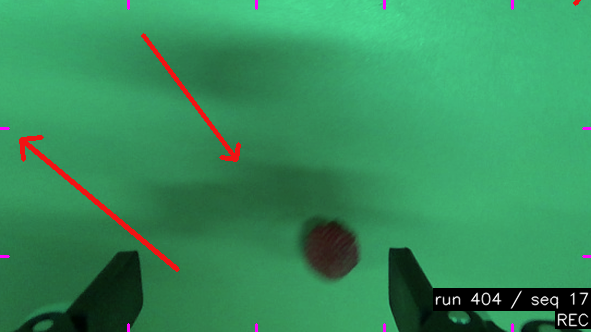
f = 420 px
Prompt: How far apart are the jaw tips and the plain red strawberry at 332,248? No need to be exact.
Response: 8cm.

